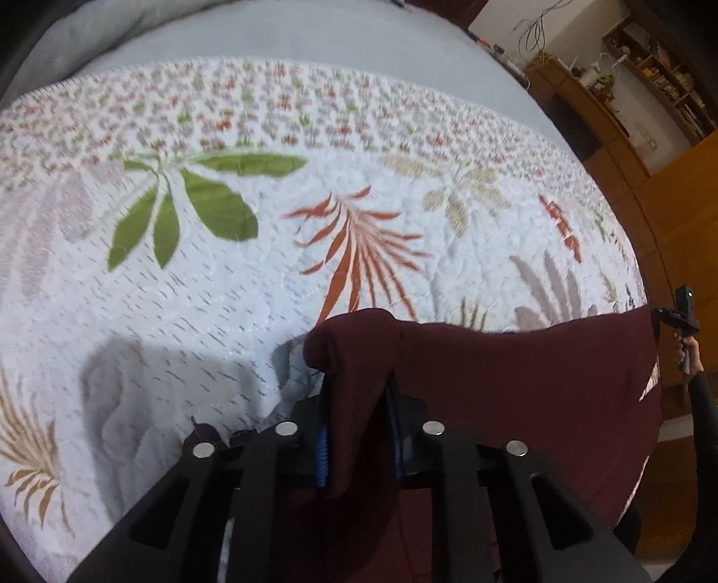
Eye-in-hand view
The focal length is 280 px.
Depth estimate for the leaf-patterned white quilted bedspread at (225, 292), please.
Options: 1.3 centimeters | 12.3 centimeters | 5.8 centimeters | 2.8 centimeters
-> 12.3 centimeters
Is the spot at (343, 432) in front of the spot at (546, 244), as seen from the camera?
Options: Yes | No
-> Yes
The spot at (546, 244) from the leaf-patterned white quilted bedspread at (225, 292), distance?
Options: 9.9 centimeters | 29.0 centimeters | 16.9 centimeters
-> 29.0 centimeters
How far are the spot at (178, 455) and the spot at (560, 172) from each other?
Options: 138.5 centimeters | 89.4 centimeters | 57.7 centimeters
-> 57.7 centimeters
